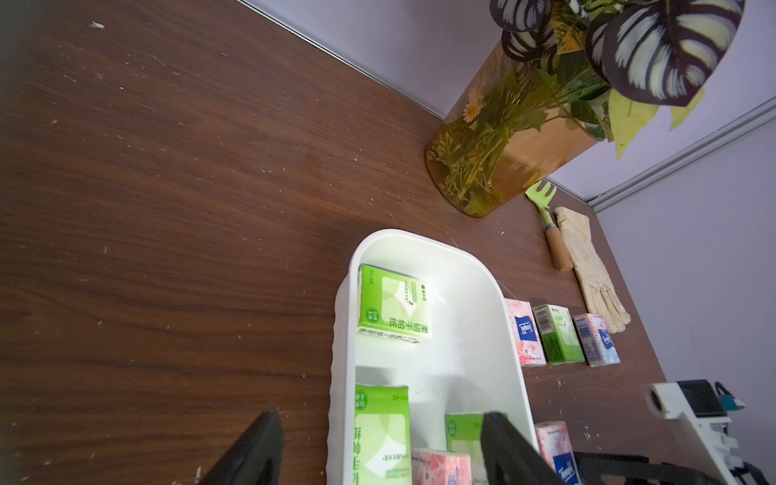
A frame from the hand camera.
**Question:** Please estimate the fingertips' distance from the green packet at x=381, y=431. Use metres. Number only.
**Answer:** 0.116

**Question:** Work out how far left or right the white storage box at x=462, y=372 is from the claw. Use metres. Number only. Count right as positive.
**Answer:** 0.075

**Question:** Left or right of the claw is the pink packet at x=521, y=314?
**Answer:** right

**Question:** How far ahead of the fingertips, in the direction they point, is the pink packet at x=521, y=314? Use metres. Number only.
**Answer:** 0.216

